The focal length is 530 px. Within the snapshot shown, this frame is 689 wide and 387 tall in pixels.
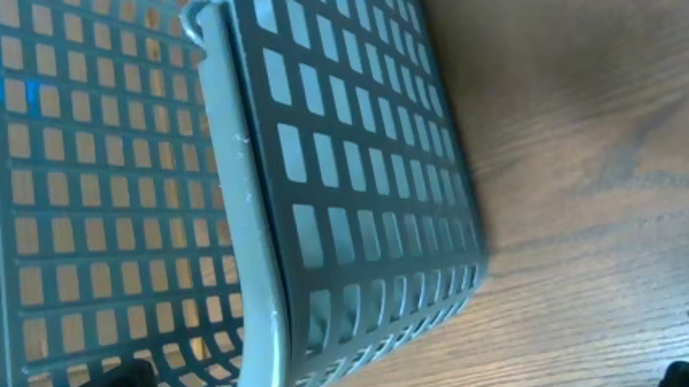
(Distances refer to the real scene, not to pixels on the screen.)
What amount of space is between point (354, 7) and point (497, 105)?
0.503 feet

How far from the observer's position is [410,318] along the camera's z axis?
0.260 m

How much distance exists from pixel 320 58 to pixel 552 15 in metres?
0.223

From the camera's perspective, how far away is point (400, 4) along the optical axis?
15.35 inches

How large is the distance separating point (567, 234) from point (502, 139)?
90 millimetres

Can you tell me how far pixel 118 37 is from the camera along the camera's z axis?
1.421 ft

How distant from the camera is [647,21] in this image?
1.121 ft

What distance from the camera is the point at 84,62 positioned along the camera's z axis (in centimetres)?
39.7

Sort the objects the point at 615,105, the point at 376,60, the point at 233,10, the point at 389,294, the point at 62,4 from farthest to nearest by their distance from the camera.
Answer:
1. the point at 62,4
2. the point at 615,105
3. the point at 376,60
4. the point at 389,294
5. the point at 233,10

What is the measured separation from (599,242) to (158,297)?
313mm

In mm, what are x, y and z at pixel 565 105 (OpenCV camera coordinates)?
(164, -65, 374)

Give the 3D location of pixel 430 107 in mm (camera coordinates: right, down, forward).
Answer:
(62, -61, 371)

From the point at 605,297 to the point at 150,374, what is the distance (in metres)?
0.333

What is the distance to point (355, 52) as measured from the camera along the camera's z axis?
29.7 cm

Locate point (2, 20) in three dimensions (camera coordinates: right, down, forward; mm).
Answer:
(-210, -107, 349)

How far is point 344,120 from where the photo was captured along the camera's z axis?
0.258m

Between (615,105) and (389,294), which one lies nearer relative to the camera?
(389,294)

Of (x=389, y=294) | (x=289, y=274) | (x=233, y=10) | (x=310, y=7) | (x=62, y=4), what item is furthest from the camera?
(x=62, y=4)

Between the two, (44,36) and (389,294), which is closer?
(389,294)

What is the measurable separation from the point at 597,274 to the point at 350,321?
9.12 inches

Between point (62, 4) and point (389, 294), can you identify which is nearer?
point (389, 294)

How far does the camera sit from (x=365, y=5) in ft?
1.088

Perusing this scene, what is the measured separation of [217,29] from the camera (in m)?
0.193
